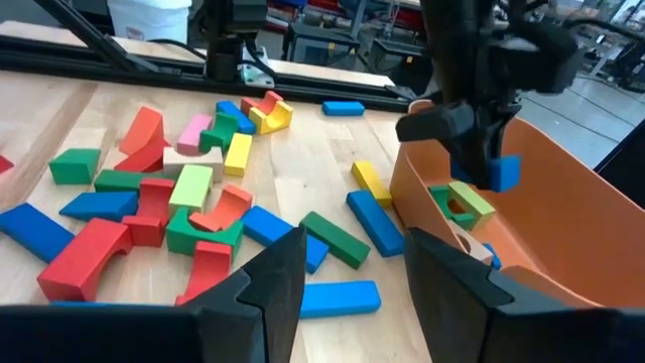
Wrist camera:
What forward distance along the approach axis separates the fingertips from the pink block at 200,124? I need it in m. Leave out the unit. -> 0.327
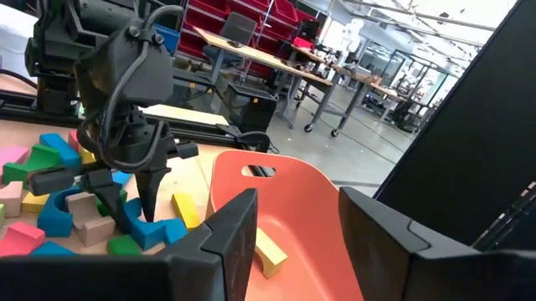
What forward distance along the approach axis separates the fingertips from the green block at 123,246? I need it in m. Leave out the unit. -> 0.152
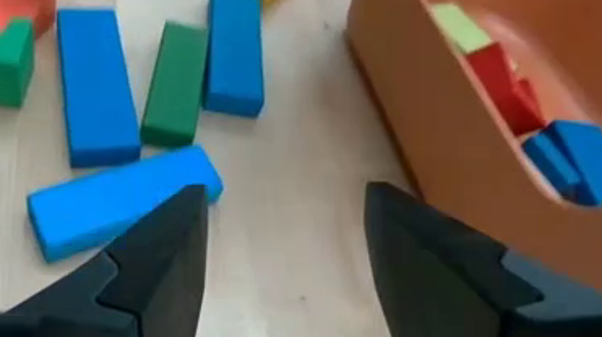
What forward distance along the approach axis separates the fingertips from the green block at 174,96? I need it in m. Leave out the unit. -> 0.136
